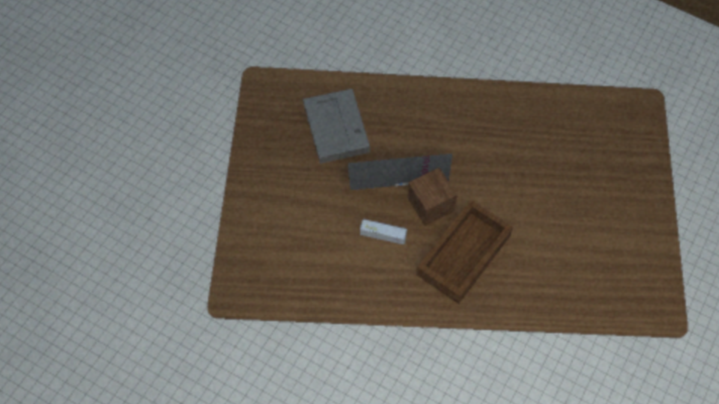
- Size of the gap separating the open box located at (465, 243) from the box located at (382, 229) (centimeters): 3.3 centimeters
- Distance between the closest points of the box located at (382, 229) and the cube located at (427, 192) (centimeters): 2.4 centimeters
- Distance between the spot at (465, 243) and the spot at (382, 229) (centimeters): 9.4 centimeters
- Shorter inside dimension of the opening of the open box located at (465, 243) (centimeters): 4.4 centimeters
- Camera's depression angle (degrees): 63°
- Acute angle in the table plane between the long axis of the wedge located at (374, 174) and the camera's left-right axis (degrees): 6°
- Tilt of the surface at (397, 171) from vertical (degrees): 0°
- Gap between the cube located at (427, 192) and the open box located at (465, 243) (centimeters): 1.2 centimeters
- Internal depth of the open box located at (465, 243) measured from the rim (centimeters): 1.8 centimeters
